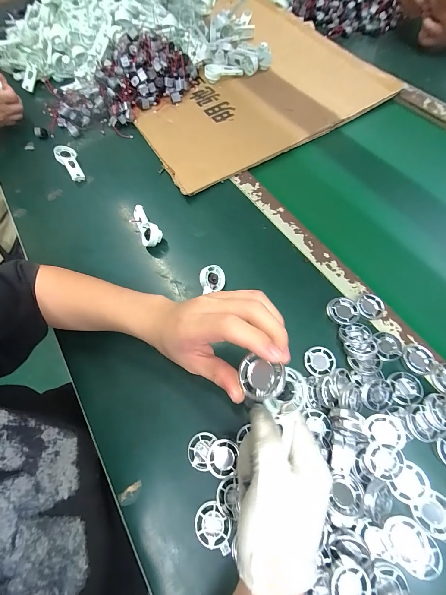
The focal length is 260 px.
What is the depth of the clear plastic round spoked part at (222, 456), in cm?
30.5
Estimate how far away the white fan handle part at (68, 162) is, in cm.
54.3
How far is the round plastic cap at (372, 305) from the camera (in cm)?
37.7
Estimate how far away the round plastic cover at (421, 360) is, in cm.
34.2
